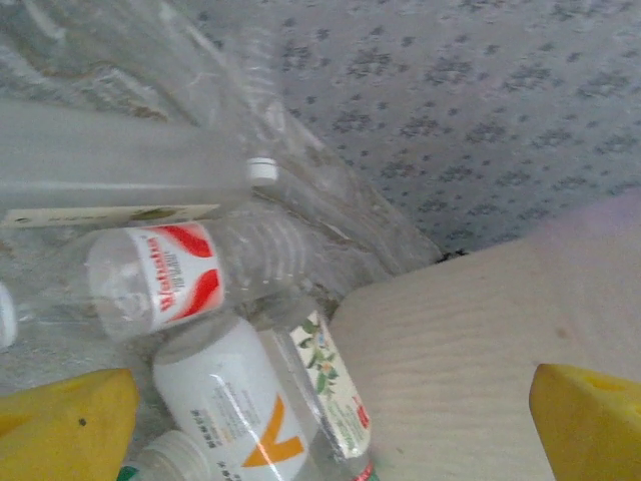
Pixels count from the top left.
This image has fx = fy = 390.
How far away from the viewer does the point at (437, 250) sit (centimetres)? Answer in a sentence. The point at (437, 250) appears at a camera distance of 71.7 centimetres.
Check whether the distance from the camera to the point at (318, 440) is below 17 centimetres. no
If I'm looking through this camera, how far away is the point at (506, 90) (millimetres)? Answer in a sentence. Along the camera's viewing axis, the point at (506, 90) is 444 millimetres out.
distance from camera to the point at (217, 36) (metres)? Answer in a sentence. The range from the camera to the point at (217, 36) is 0.393 metres.
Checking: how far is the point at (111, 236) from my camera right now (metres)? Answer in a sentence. From the viewpoint of this photo, the point at (111, 236) is 0.201 metres away.
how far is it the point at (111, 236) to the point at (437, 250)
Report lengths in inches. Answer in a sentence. The point at (437, 250) lies at a distance from the point at (111, 236) of about 23.8 inches.
